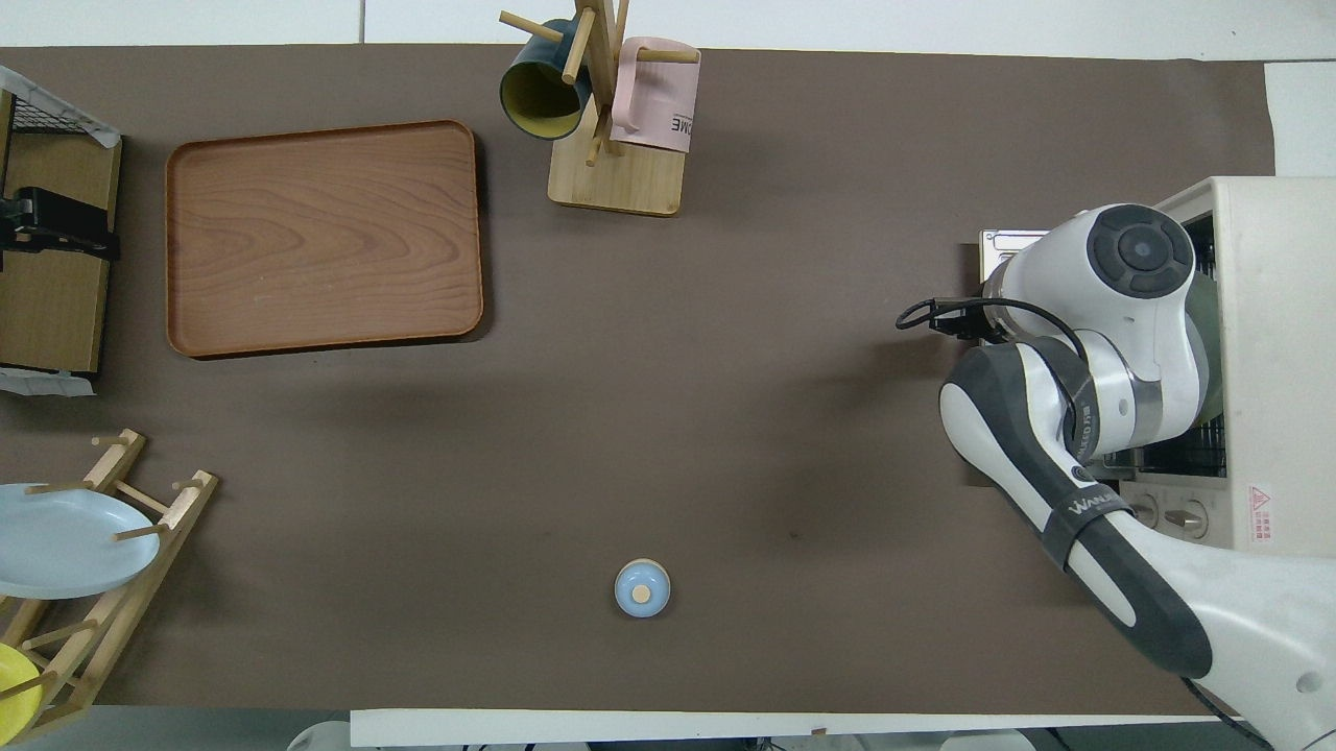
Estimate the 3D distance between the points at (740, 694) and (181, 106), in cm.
97.7
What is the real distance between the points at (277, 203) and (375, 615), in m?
0.505
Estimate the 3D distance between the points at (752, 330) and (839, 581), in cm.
31.3
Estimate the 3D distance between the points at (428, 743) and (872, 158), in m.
0.866
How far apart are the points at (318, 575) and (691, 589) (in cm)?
42.9
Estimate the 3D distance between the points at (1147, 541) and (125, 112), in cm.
114.0
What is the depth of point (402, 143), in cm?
87.2
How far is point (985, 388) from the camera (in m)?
0.511
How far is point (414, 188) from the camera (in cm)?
86.9
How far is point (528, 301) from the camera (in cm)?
86.2
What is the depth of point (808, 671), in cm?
82.0
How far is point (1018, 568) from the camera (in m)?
0.837
